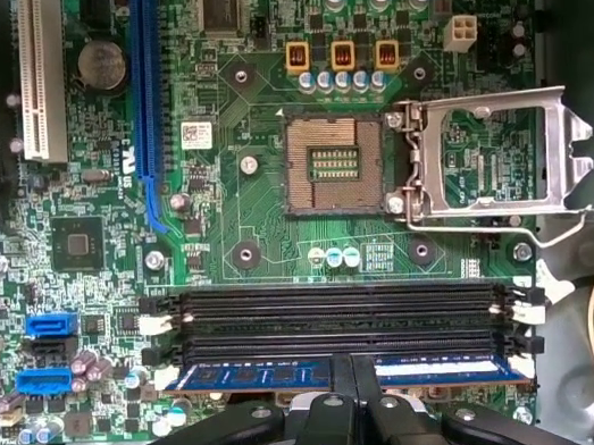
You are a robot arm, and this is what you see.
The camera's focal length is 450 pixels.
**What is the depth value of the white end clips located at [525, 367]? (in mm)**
Roughly 169 mm.

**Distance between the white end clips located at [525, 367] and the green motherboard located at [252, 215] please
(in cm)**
Roughly 12.5 cm.

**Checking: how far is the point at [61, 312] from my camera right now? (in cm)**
Roughly 19.6 cm.

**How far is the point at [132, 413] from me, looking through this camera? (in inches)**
Roughly 7.7 in.

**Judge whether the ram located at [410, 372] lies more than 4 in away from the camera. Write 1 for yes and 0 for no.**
1

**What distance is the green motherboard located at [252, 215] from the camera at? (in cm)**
Roughly 19.1 cm.

